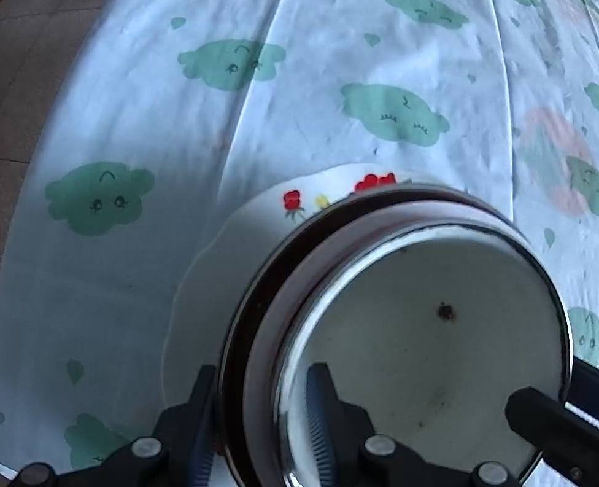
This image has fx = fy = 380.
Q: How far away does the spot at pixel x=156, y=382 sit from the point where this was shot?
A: 17.4 cm
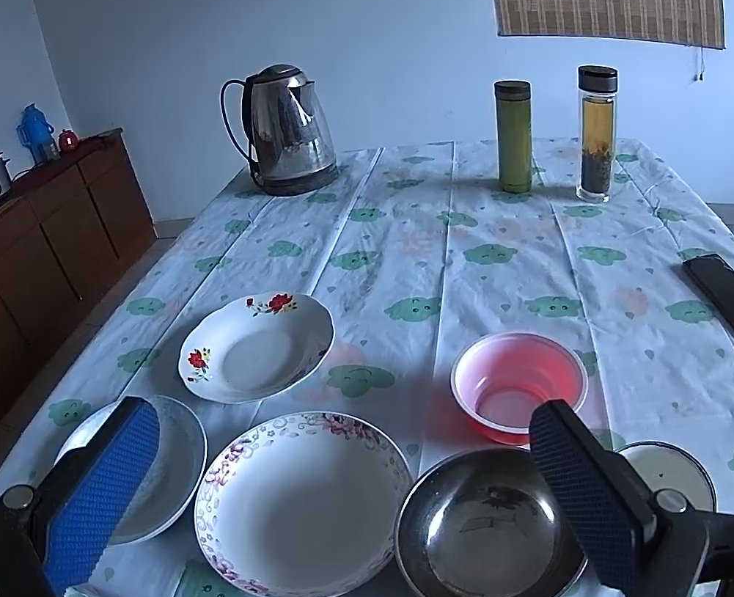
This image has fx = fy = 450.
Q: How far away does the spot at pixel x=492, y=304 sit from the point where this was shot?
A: 51.3 cm
